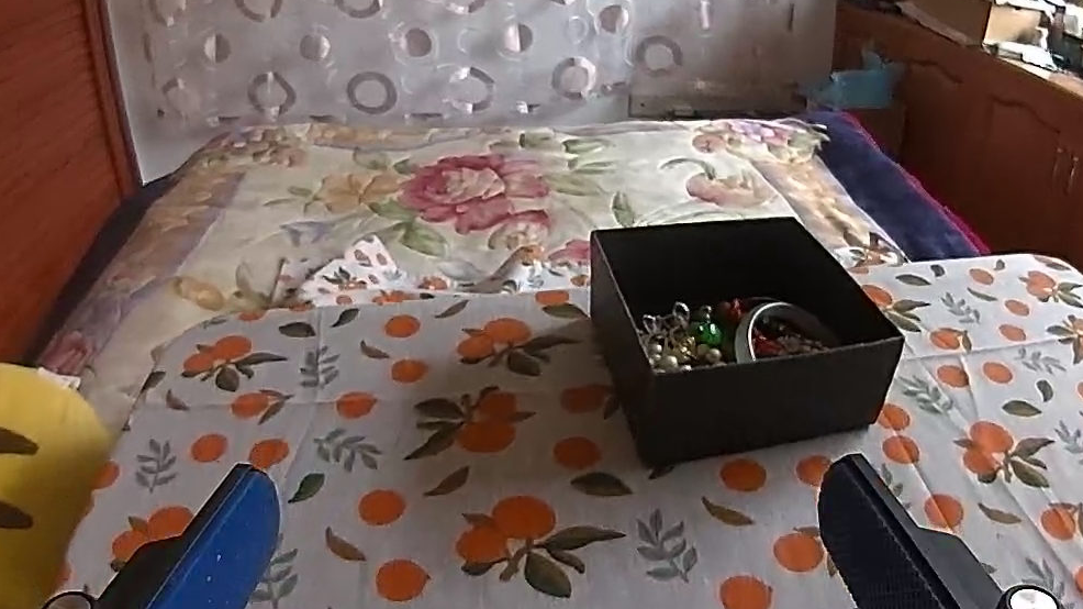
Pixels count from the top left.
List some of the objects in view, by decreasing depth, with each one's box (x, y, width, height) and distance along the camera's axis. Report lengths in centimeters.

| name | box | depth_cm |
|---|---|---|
| blue plastic bag | [802, 45, 103, 66] | 177.6 |
| brown wooden cabinet | [902, 58, 78, 155] | 164.3 |
| brown wooden cabinet | [967, 71, 101, 182] | 137.0 |
| floral bed | [42, 121, 860, 304] | 113.7 |
| black box | [591, 219, 312, 247] | 28.3 |

